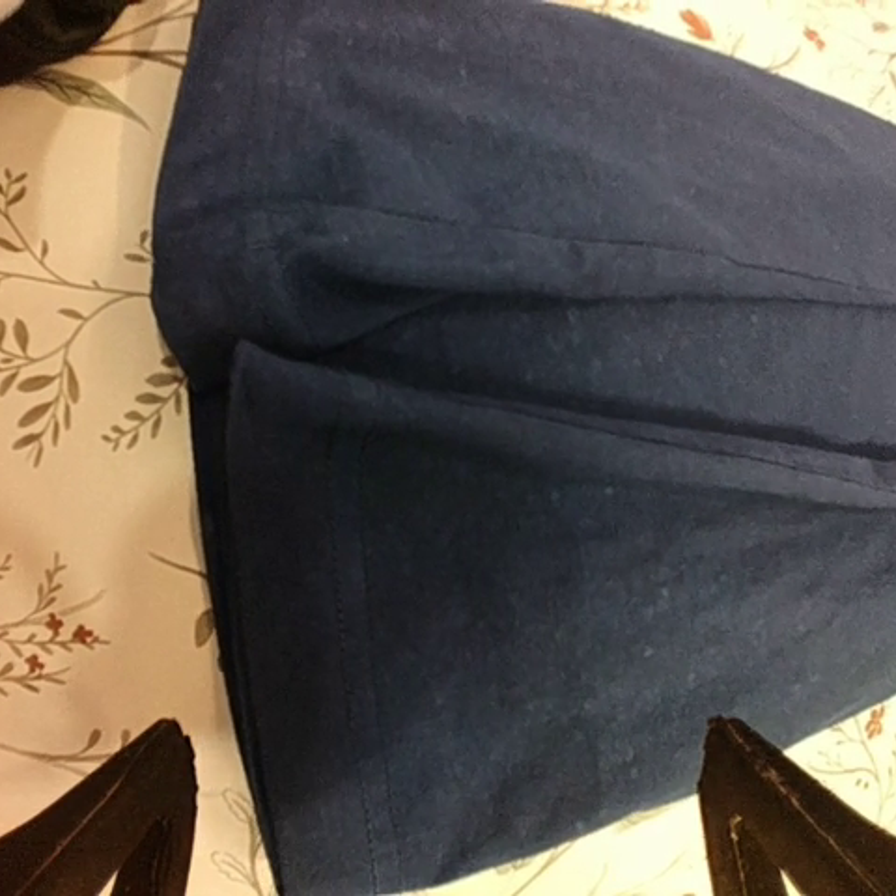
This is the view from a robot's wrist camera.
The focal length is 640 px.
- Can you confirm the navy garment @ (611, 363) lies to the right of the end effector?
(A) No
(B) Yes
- B
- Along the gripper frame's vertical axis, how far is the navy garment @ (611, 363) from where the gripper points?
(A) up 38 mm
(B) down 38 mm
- A
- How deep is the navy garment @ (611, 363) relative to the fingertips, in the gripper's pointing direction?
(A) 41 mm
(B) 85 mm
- B
